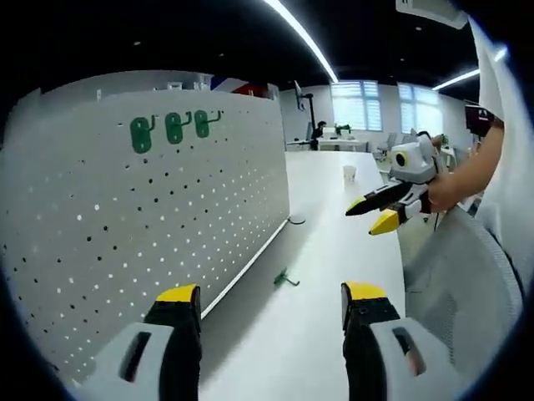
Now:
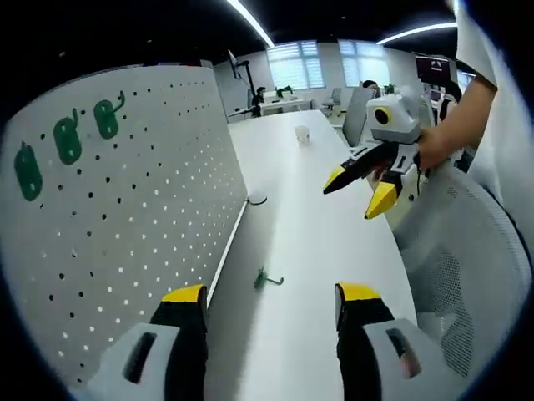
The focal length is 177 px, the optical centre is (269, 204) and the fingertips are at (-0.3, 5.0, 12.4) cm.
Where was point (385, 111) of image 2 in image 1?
[403, 155]
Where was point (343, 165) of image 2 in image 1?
[365, 196]
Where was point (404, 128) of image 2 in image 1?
[416, 170]
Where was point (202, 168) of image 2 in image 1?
[253, 183]
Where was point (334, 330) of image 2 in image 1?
[340, 329]
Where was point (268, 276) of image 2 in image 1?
[288, 277]
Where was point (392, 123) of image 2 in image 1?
[408, 165]
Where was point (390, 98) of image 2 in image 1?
[409, 145]
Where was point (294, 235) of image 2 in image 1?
[320, 252]
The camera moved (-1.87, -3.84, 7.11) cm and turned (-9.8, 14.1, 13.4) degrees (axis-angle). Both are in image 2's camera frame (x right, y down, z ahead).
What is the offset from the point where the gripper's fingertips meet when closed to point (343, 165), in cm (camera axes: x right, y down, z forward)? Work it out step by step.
Match in image 1: (365, 196)
Lens distortion: too large to triangulate
Estimated depth: about 24.3 cm
Right of the camera: about 11.0 cm
Down from the camera: about -5.7 cm
From the fingertips = (right, down, depth) - fingertips = (11.0, -5.7, 24.3) - (-0.3, 5.0, 12.4) = (11.3, -10.7, 11.9) cm
Is that point where the fingertips would close? no
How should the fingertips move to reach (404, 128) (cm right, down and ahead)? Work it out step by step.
Match in image 1: (416, 170)
Lens distortion: large, but it mostly cancels out here
Corrected for the turn = (416, 170) rotated by (9.8, -14.1, -13.4) degrees = (347, 119)
Parallax in x = 347 - 404 = -57 px
Pixels from centre = 347 - 269 = 78 px
Depth = (focal length * move right - pixels from centre * move ahead) / parallax = (177 * (-1.87) - 78 * 7.11) / (-57) = (-330.99 - 554.58) / (-57) = -885.57 / (-57) = 15.5 cm
Right of the camera: about 16.6 cm
Down from the camera: about -9.3 cm
From the fingertips = (right, down, depth) - fingertips = (16.6, -9.3, 15.5) - (-0.3, 5.0, 12.4) = (16.9, -14.3, 3.1) cm
Is that point where the fingertips would close? no
